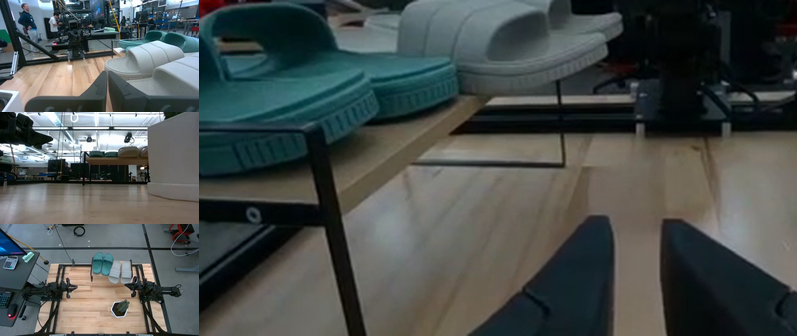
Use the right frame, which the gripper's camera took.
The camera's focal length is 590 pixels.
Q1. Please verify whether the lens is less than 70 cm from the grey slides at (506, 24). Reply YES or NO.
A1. YES.

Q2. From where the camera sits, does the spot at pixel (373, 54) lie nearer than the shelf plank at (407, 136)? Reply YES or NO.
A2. NO.

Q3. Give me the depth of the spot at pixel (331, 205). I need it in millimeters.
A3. About 271 mm.

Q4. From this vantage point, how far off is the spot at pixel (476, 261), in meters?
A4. About 0.493 m.

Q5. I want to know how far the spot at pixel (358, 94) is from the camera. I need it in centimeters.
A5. About 31.6 cm.

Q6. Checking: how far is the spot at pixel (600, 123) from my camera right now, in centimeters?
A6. About 76.8 cm.

